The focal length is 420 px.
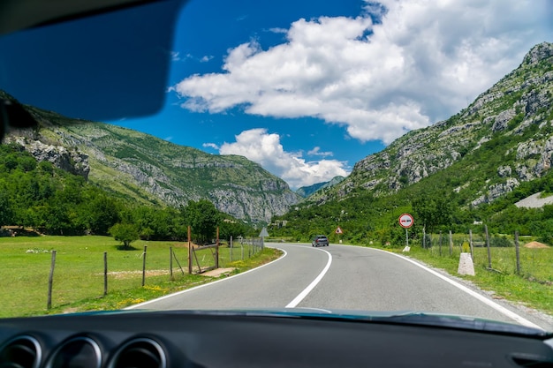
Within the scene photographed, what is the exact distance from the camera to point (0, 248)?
6112cm

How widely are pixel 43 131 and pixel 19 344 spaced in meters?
2.92

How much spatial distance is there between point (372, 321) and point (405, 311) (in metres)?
0.68

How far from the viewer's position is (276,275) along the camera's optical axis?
15.9m

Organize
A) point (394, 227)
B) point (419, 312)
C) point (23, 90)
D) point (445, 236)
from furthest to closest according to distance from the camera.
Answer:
point (394, 227) > point (445, 236) > point (23, 90) > point (419, 312)

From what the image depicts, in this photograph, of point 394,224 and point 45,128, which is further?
point 394,224

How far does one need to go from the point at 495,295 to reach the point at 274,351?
29.9 feet

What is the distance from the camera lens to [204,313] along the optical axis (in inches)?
116

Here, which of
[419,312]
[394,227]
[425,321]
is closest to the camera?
[425,321]

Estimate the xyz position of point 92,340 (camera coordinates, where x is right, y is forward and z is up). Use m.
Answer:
(-1.05, 2.41, -0.89)

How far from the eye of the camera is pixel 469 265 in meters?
14.1

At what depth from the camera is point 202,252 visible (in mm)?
56562

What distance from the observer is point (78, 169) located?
74875 mm

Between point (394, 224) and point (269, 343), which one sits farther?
point (394, 224)

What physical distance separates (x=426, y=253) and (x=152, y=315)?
89.5 ft

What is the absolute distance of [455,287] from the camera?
10977 mm

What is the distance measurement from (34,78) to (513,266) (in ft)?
58.5

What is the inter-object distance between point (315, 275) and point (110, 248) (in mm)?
62558

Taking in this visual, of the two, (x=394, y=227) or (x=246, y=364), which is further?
(x=394, y=227)

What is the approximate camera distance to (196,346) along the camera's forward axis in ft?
7.42

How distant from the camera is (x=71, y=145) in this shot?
7.48 m

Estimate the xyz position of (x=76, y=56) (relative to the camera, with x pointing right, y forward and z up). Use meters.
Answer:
(-2.38, 5.02, 1.52)

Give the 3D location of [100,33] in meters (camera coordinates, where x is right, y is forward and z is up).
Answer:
(-2.12, 5.08, 1.81)
